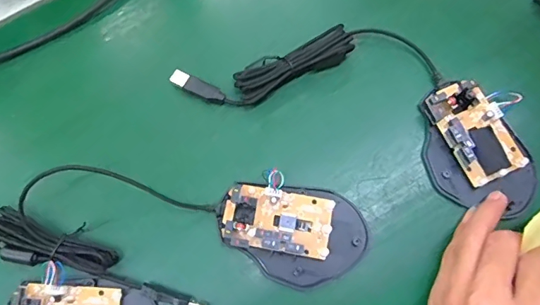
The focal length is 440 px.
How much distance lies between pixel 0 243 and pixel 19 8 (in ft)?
0.69

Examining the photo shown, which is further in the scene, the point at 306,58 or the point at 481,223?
the point at 306,58

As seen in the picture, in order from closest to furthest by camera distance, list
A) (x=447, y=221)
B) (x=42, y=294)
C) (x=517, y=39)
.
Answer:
(x=42, y=294) → (x=447, y=221) → (x=517, y=39)

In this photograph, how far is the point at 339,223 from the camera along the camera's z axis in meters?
0.33

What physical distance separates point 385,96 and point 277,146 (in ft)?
0.32

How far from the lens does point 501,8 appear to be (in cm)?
39.4

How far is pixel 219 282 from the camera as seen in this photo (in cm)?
31.7

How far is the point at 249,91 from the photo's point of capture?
0.35 metres

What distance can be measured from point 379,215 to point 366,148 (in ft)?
0.17

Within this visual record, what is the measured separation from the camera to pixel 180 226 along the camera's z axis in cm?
32.7

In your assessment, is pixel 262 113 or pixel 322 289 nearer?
pixel 322 289

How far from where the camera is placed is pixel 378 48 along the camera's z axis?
14.80 inches

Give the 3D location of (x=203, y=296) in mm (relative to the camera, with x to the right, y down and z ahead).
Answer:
(-49, 106, 314)

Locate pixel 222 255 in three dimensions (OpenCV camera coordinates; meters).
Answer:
(-0.035, 0.076, 0.320)

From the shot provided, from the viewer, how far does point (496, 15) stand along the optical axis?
395mm

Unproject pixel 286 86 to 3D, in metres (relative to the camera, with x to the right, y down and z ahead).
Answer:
(0.013, -0.053, 0.358)

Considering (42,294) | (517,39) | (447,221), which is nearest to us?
(42,294)

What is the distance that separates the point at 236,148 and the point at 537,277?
8.44 inches

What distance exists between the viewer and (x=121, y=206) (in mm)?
335

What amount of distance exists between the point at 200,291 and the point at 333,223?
0.11 meters

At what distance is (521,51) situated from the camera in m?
0.38
